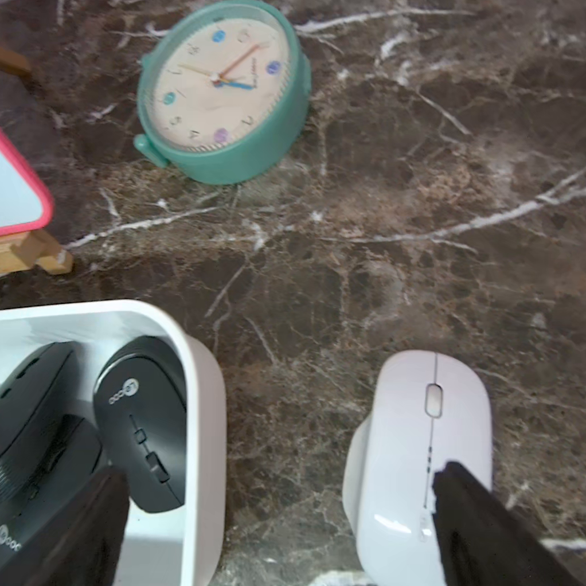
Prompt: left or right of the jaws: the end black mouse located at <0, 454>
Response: The end black mouse located at <0, 454>? left.

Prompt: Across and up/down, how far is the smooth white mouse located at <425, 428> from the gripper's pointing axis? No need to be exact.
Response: Shift 7 cm to the right and 6 cm down.

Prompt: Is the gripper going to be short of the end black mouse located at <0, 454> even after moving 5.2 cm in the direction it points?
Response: yes

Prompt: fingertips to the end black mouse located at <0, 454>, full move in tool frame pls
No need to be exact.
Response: The fingertips will meet the end black mouse located at <0, 454> after a gripper-frame move of 16 cm to the left, 10 cm down and 9 cm forward.

